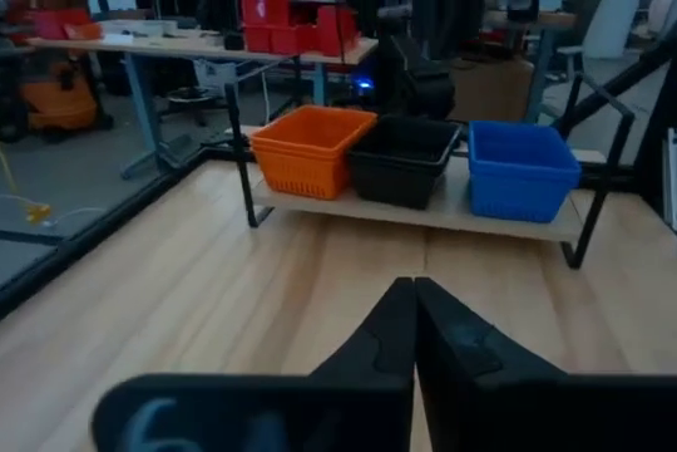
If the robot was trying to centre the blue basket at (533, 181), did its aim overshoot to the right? No
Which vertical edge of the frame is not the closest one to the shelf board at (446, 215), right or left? Left
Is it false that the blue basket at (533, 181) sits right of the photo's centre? No
